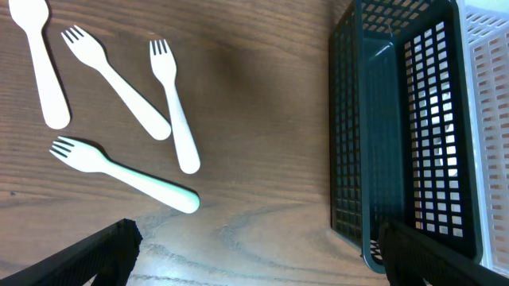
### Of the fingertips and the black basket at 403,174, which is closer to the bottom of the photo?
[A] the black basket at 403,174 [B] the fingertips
B

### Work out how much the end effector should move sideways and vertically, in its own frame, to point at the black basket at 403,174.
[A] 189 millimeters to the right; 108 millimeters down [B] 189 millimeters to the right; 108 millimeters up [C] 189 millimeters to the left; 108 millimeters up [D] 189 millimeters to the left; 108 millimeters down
A

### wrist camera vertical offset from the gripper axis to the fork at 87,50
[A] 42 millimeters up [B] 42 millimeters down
A

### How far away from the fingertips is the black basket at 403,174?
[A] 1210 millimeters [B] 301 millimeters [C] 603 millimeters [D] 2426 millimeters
B

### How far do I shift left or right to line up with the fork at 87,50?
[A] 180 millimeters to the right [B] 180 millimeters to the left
B

